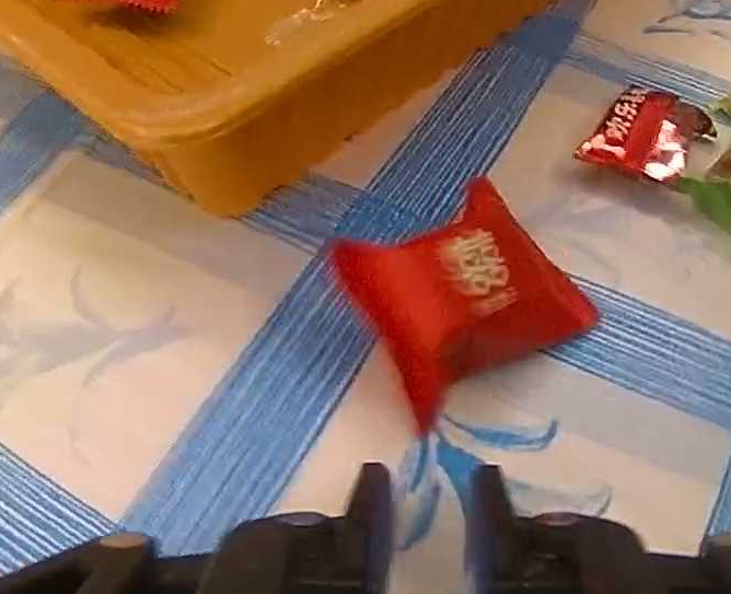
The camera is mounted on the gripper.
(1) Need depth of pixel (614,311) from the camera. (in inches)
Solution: 8.1 in
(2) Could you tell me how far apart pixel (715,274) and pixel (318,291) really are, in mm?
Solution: 109 mm
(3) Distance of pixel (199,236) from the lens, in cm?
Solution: 22.2 cm
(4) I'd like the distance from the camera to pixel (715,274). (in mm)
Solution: 212 mm
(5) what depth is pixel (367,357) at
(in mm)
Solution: 199 mm
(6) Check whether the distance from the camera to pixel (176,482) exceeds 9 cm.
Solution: yes
